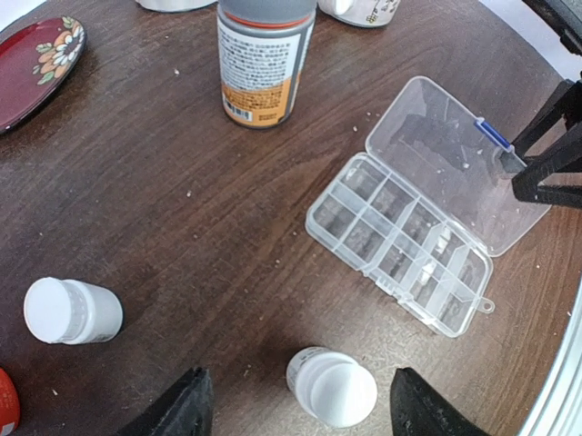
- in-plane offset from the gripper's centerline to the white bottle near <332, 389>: 1.2cm right; 1.8cm down
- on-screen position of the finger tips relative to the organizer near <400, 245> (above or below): below
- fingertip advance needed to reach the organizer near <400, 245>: 10.4cm
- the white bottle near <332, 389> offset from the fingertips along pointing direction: 1.1cm
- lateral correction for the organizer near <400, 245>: 6.2cm right
